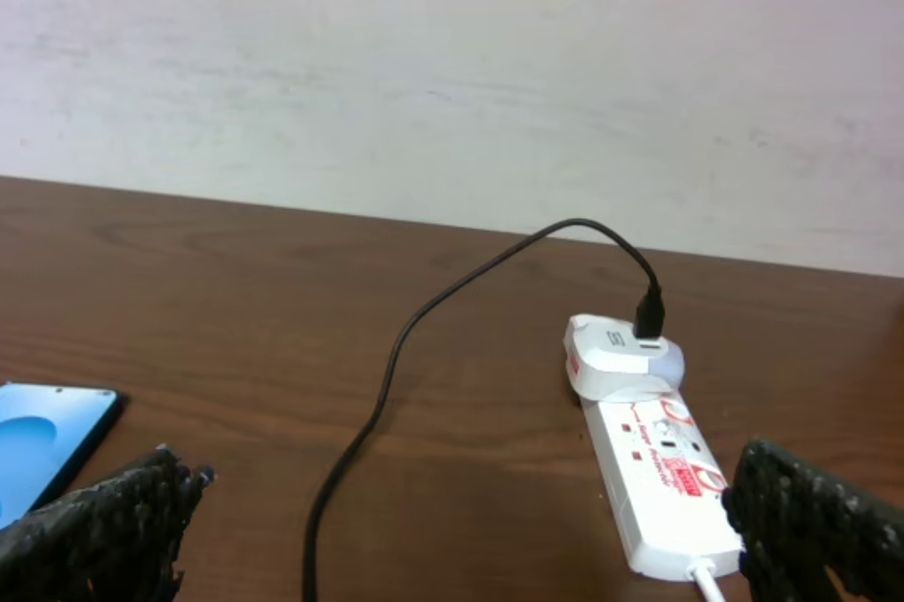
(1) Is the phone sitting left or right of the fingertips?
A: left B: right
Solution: A
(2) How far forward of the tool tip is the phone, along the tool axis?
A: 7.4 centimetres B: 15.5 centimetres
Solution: B
